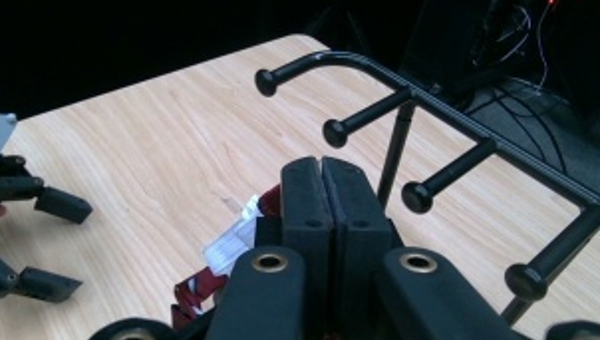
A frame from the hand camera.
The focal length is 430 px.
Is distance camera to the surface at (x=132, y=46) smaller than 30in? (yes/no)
no
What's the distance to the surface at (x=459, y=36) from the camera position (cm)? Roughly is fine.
148cm
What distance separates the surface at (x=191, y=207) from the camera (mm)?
385mm
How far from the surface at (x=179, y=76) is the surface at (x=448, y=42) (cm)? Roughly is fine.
122cm
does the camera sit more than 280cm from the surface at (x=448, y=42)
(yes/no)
no
